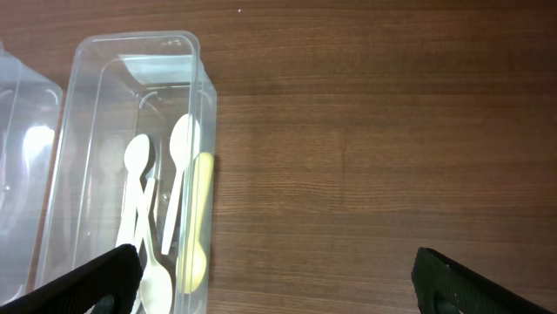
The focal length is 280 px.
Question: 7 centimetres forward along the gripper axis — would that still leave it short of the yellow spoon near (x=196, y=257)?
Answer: yes

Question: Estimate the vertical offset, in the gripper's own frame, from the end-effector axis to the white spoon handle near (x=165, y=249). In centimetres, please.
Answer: down: 16.7 centimetres

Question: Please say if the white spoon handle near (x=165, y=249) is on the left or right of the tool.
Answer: left

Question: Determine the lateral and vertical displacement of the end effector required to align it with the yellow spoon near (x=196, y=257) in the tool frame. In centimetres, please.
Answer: left: 9.1 centimetres / down: 16.5 centimetres

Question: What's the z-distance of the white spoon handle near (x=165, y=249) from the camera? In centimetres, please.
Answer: 33.3 centimetres

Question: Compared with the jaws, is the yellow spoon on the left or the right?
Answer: left

